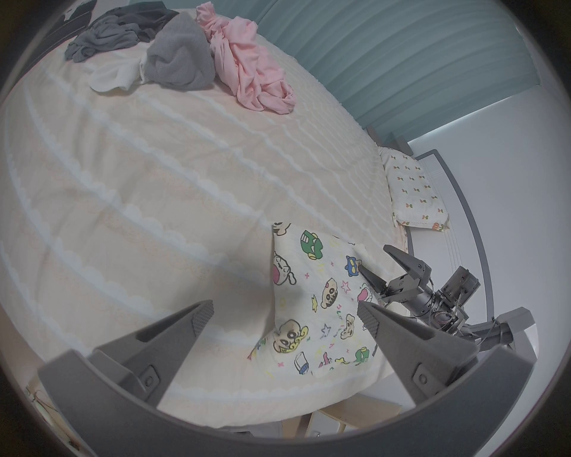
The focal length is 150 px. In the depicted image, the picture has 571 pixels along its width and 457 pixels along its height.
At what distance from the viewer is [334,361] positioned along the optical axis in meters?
0.20

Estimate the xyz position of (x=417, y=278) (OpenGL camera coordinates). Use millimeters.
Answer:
(226, -85, -205)

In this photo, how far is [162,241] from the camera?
0.13 metres

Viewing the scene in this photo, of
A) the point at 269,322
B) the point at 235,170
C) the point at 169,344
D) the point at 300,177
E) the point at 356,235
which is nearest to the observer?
the point at 169,344

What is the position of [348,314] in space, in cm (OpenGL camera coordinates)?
(11.2, -15.3, -24.1)

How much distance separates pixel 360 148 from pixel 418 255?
71.7cm

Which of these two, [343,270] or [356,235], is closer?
[343,270]

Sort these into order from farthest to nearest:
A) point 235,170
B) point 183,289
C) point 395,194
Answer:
point 395,194, point 235,170, point 183,289

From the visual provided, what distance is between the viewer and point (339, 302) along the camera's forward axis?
0.24m

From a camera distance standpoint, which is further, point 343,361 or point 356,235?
point 356,235

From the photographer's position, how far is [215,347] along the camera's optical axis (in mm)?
129

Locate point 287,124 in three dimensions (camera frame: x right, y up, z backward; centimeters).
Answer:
(0.6, 25.7, -33.7)

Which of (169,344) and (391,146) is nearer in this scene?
(169,344)

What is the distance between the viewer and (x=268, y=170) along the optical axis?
255mm

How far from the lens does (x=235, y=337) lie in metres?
0.15

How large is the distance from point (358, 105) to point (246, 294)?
1.62 metres

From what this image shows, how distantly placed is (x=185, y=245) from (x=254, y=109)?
0.31m

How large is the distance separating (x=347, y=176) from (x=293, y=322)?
0.44 meters

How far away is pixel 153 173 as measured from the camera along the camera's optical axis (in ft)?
0.46

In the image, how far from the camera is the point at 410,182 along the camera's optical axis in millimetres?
788

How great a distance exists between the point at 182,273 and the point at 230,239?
0.07 meters

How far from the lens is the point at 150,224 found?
0.424 feet

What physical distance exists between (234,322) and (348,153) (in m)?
0.62
